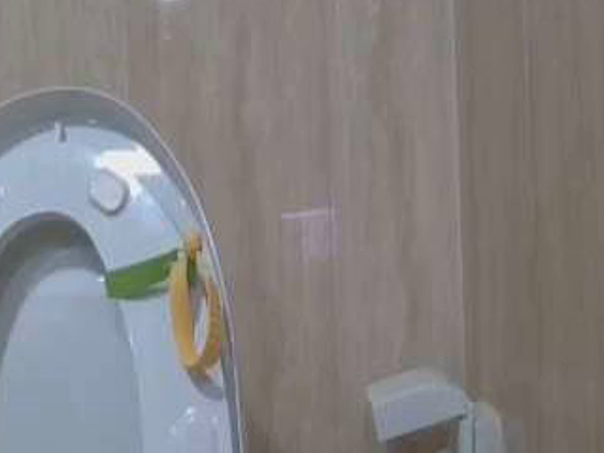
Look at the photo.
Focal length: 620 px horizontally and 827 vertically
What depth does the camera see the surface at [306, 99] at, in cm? 89.1 cm.
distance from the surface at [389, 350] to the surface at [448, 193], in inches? 7.3 in.
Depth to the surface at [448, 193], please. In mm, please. 877 mm.
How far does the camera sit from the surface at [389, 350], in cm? 85.4 cm.
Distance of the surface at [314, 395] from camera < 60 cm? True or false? False.
